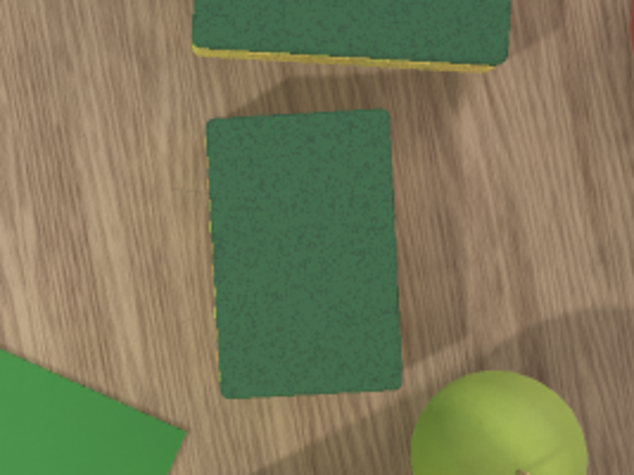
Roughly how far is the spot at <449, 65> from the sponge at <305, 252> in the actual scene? My estimate is 0.089 m.
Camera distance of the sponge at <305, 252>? Roughly 0.411 m from the viewpoint.
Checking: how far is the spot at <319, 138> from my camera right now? Around 0.411 m.
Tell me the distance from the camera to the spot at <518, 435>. It's 0.392 m away.
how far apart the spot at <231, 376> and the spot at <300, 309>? approx 0.035 m
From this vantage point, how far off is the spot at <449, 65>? 0.429 m or so.
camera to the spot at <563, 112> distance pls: Somewhere near 0.450 m.
